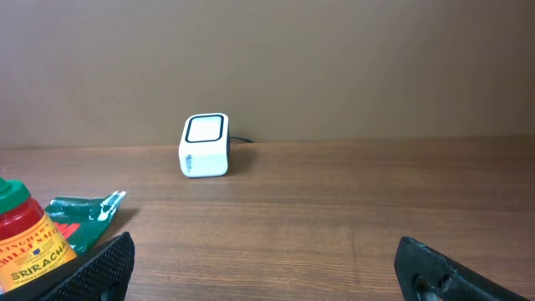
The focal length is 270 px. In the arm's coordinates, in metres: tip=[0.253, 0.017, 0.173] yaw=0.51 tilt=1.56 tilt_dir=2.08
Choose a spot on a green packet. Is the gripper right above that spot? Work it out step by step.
Green packet: pixel (80, 216)
Where the gripper would land: below the image
Error right in the image ≈ -0.287 m
Error up in the image ≈ 0.244 m
Image right, in the arm's axes = (cos(yaw), sin(yaw)) = (cos(0.51), sin(0.51)) = (0.873, 0.488)
Image up, in the arm's axes = (-sin(yaw), cos(yaw)) = (-0.488, 0.873)
Move = error right × image right + error up × image up = -0.287 × (0.873, 0.488) + 0.244 × (-0.488, 0.873) = (-0.370, 0.073) m
Goal = tip + move = (0.253, 0.017) + (-0.370, 0.073) = (-0.117, 0.090) m
Length of the move = √((-0.370)² + 0.073²) = 0.377 m
Lined up (within 0.02 m)? 0.377 ≥ 0.02, so no
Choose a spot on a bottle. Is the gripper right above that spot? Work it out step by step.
Bottle: pixel (36, 250)
Where the gripper would land: below the image
Error right in the image ≈ -0.200 m
Error up in the image ≈ 0.096 m
Image right, in the arm's axes = (cos(yaw), sin(yaw)) = (cos(0.51), sin(0.51)) = (0.873, 0.488)
Image up, in the arm's axes = (-sin(yaw), cos(yaw)) = (-0.488, 0.873)
Move = error right × image right + error up × image up = -0.200 × (0.873, 0.488) + 0.096 × (-0.488, 0.873) = (-0.221, -0.014) m
Goal = tip + move = (0.253, 0.017) + (-0.221, -0.014) = (0.032, 0.003) m
Length of the move = √((-0.221)² + (-0.014)²) = 0.221 m
Lined up (within 0.02 m)? 0.221 ≥ 0.02, so no
